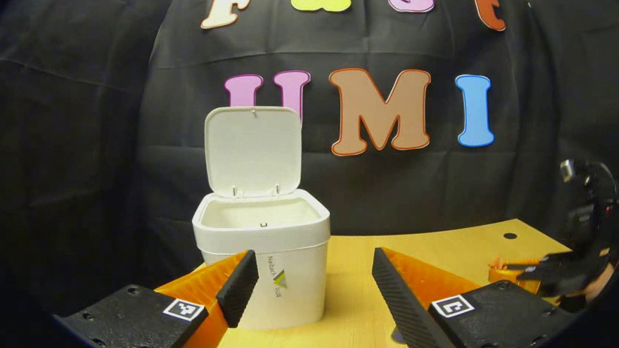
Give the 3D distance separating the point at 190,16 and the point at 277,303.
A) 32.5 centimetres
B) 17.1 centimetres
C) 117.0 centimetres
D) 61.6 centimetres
C
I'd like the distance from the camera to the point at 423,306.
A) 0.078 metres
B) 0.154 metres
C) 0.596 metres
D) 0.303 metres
A
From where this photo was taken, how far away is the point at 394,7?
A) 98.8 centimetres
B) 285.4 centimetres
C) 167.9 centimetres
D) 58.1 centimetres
D
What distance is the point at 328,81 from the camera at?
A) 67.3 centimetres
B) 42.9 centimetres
A
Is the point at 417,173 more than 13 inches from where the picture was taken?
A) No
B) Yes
B
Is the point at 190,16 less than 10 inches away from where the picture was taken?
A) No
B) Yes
A
